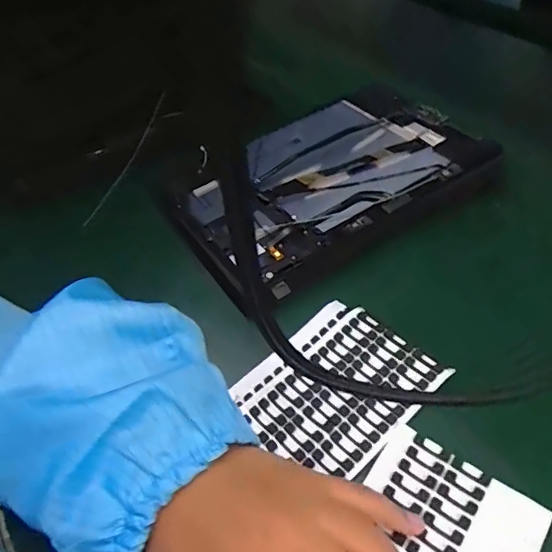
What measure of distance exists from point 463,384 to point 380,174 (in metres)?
0.195

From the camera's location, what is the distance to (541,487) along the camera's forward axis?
0.417 meters

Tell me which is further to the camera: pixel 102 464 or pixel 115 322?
pixel 115 322

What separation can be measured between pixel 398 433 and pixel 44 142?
0.399m

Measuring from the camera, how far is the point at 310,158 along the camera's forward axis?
40.2cm

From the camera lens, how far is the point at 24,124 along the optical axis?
0.435m

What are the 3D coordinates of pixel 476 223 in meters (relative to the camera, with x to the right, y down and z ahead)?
(0.154, -0.041, 0.381)

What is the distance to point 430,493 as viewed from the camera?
24.6cm

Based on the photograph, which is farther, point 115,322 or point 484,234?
point 484,234

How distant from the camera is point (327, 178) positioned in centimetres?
38.9

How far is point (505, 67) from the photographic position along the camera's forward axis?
860 millimetres

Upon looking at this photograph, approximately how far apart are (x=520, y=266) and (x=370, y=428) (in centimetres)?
21.4

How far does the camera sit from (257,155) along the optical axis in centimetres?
41.5

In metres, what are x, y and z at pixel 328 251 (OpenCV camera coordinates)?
(0.036, -0.017, 0.338)

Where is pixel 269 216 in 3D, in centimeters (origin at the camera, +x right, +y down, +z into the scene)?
(-0.5, -4.4, 36.2)

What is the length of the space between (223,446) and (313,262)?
5.88 inches

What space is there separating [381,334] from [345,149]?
184 mm

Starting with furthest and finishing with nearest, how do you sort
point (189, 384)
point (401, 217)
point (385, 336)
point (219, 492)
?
point (401, 217)
point (385, 336)
point (189, 384)
point (219, 492)

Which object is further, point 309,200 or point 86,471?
point 309,200

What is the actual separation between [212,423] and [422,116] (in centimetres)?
33.1

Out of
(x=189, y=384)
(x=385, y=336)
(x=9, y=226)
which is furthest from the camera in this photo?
(x=9, y=226)

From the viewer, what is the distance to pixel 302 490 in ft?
0.691

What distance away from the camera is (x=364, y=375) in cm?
29.1
